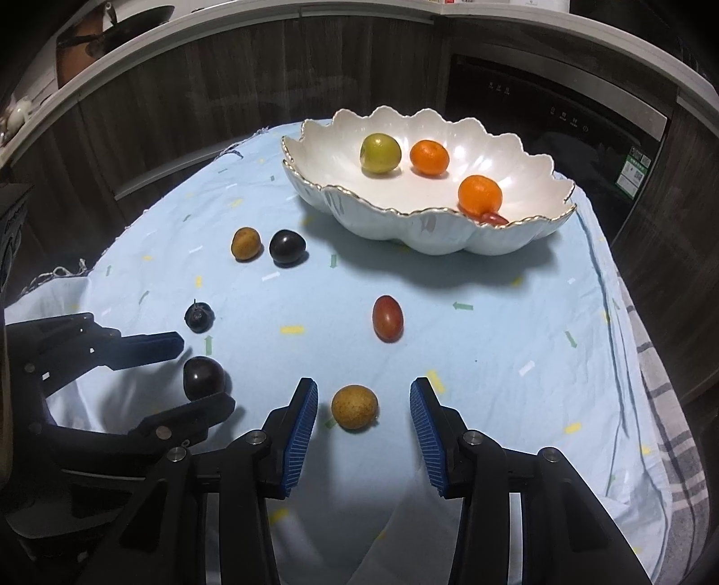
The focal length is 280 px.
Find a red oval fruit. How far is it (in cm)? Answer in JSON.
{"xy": [388, 319], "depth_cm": 16.4}
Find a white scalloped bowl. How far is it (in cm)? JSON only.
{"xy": [315, 155], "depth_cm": 25.7}
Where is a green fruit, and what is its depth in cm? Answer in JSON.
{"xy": [380, 153], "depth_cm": 26.0}
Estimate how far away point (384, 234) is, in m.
0.18
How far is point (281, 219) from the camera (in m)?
0.25
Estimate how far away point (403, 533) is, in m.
0.10
